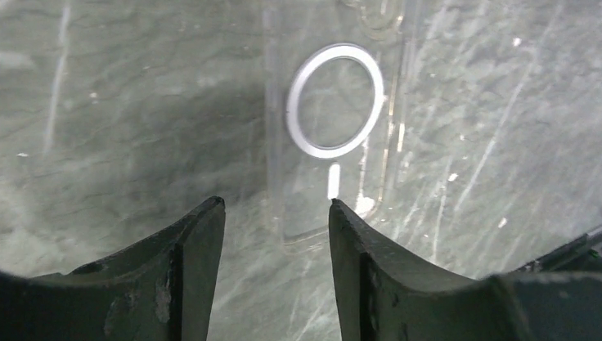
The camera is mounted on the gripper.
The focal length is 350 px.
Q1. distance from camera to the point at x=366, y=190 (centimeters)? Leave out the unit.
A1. 20.6

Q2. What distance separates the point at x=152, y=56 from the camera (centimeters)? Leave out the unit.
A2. 12.2

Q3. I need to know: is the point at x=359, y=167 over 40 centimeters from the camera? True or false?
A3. false

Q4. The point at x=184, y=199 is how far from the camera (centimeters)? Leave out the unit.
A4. 14.9

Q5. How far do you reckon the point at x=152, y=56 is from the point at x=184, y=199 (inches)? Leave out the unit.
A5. 2.3

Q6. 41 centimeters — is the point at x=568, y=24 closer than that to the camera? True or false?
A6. true

